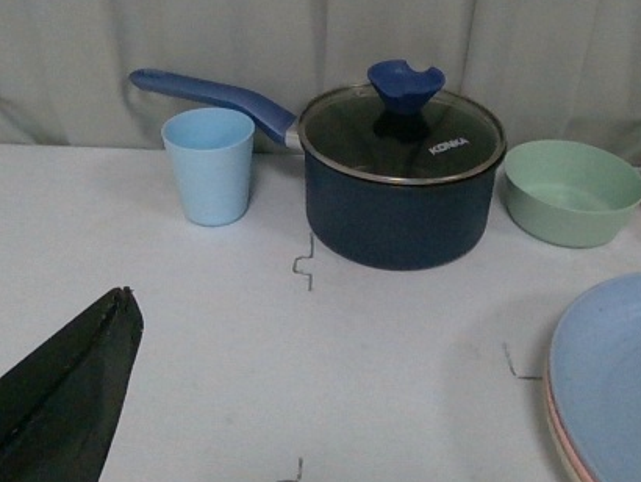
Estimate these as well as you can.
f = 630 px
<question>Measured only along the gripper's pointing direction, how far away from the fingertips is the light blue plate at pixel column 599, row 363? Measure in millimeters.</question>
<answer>210 millimeters</answer>
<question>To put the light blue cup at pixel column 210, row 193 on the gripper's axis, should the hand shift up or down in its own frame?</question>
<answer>down</answer>
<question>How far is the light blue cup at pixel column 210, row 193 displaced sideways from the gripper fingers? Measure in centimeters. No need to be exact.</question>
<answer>left 10 centimeters</answer>
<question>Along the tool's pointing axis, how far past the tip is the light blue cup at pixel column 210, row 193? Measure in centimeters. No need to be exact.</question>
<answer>37 centimeters</answer>
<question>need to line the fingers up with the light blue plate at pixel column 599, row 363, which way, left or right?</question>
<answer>right</answer>
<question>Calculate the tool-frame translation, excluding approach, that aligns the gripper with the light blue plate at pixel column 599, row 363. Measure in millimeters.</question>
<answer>right 174 millimeters / down 250 millimeters</answer>
